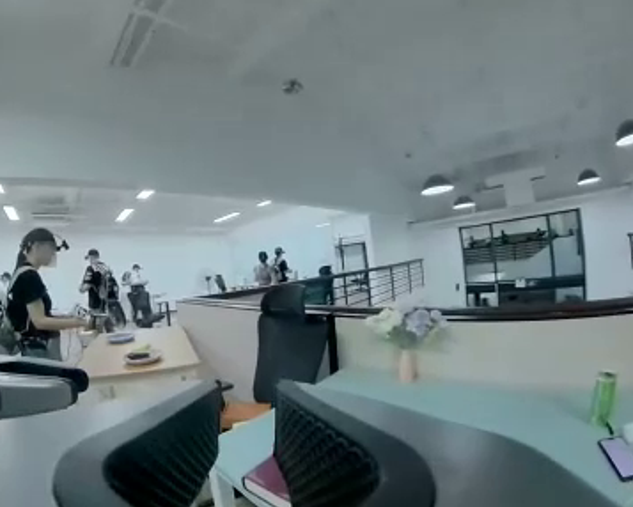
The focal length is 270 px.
Looking at pixel (247, 371) and pixel (337, 137), the one further back is pixel (337, 137).
In camera coordinates, pixel (82, 75) has a depth of 154 cm.
The distance separating pixel (167, 341) and pixel (467, 123) is roughly 522 cm.
